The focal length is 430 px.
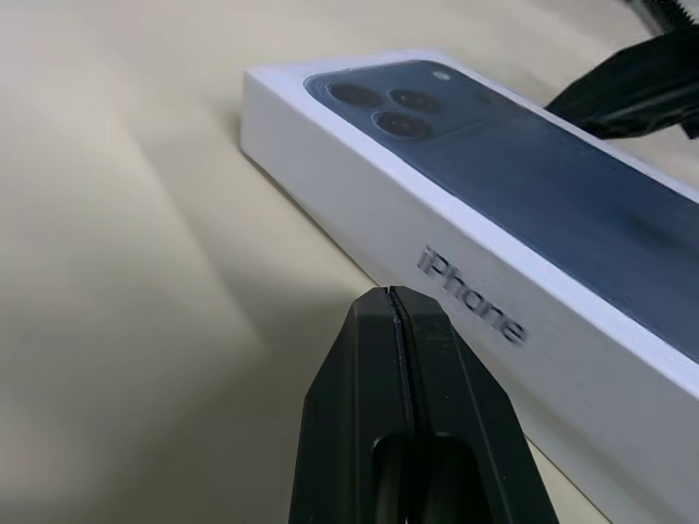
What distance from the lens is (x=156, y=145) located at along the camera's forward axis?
0.120m

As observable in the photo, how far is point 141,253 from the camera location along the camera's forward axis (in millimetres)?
99

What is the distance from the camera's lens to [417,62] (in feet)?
0.515

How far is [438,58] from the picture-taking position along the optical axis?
0.165 meters

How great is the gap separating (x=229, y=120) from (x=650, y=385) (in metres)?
0.130

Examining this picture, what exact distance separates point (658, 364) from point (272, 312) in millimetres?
77

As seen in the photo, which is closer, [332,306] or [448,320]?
[448,320]

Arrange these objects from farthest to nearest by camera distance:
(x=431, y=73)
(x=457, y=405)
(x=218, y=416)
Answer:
1. (x=431, y=73)
2. (x=218, y=416)
3. (x=457, y=405)

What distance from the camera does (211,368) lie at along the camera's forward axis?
8.8cm

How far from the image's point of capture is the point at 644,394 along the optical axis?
0.076 meters

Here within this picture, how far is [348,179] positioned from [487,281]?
42 mm

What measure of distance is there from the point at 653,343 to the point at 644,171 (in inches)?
3.26

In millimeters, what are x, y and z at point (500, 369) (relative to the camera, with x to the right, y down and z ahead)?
(33, 23, 95)

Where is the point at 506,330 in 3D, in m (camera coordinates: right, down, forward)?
(0.032, 0.014, 0.089)

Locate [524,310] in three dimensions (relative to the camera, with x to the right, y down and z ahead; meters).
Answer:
(0.034, 0.009, 0.085)

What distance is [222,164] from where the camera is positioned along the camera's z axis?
4.89 inches

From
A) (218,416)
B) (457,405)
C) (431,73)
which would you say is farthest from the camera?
(431,73)

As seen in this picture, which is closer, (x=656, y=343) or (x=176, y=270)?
(x=656, y=343)

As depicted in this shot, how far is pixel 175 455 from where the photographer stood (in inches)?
3.00

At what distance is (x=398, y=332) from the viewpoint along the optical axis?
75mm

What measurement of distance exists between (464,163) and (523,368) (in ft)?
0.171

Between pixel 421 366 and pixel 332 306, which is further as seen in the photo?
pixel 332 306
